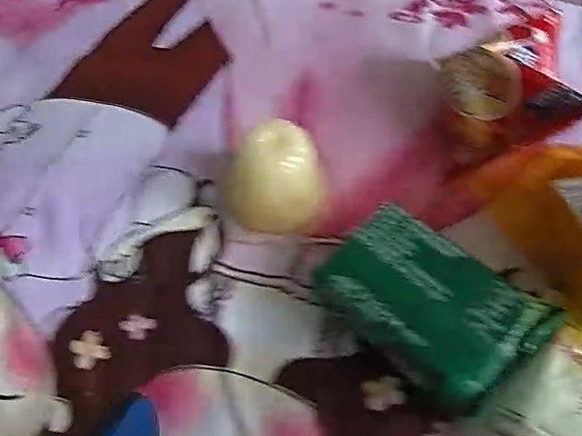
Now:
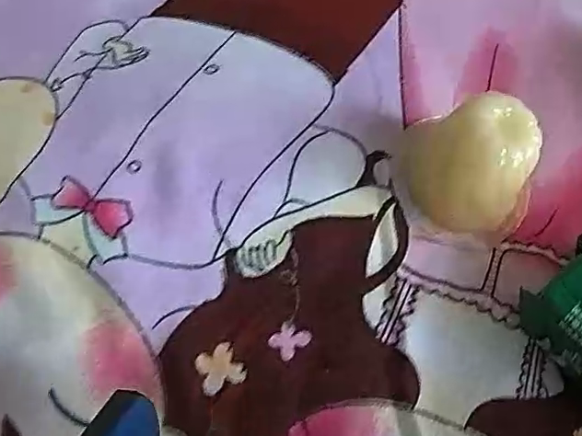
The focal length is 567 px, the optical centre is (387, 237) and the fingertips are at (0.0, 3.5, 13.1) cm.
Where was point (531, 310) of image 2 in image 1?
[319, 286]
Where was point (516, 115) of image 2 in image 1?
[286, 134]
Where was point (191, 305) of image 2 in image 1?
[70, 306]
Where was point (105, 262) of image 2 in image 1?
[11, 280]
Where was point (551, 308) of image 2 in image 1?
[325, 281]
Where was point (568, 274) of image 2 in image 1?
[337, 252]
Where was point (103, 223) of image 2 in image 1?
[9, 253]
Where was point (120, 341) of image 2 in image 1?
[22, 335]
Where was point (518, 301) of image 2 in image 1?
[313, 282]
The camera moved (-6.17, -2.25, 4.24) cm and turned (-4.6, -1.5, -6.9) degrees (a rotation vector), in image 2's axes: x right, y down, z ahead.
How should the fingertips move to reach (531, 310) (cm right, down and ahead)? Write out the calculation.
In image 1: (319, 286)
Lens distortion: small
Corrected for the turn = (319, 286) rotated by (4.6, 1.5, 6.9) degrees = (332, 233)
Shift in x = 332 - 531 = -199 px
Pixels from centre = 332 - 387 = -55 px
Depth = (focal length * move right - pixels from centre * move ahead) / shift = (567 * (-6.17) - (-55) * 4.24) / (-199) = (-3498.39 - (-233.2)) / (-199) = -3265.19 / (-199) = 16.4 cm
Right of the camera: about 4.3 cm
Down from the camera: about 2.2 cm
Offset = (right, down, depth) - fingertips = (4.3, 2.2, 16.4) - (0.0, 3.5, 13.1) = (4.3, -1.3, 3.3) cm
Between the fingers? no
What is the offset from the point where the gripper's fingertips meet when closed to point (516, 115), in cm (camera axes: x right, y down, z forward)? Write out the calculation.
In image 1: (286, 134)
Lens distortion: small
Corrected for the turn = (286, 134) rotated by (4.6, 1.5, 6.9) degrees = (316, 76)
Shift in x = 316 - 516 = -200 px
Pixels from centre = 316 - 387 = -71 px
Depth = (focal length * move right - pixels from centre * move ahead) / shift = (567 * (-6.17) - (-71) * 4.24) / (-200) = (-3498.39 - (-301.04)) / (-200) = -3197.35 / (-200) = 16.0 cm
Right of the camera: about 3.8 cm
Down from the camera: about -3.6 cm
Offset = (right, down, depth) - fingertips = (3.8, -3.6, 16.0) - (0.0, 3.5, 13.1) = (3.8, -7.1, 2.9) cm
Between the fingers? no
